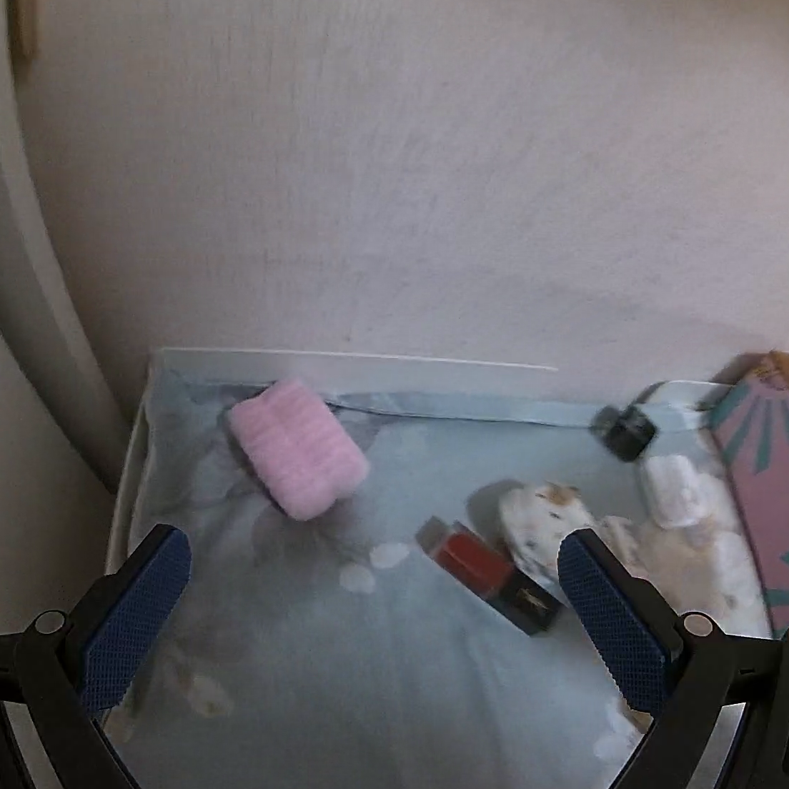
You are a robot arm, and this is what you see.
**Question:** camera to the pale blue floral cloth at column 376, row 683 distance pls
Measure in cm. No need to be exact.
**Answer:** 21 cm.

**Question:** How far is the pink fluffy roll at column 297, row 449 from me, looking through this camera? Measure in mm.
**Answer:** 251 mm.

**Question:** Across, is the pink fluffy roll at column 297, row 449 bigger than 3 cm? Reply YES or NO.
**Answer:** YES.

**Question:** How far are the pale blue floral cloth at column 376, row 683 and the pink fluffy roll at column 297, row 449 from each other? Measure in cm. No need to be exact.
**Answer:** 14 cm.

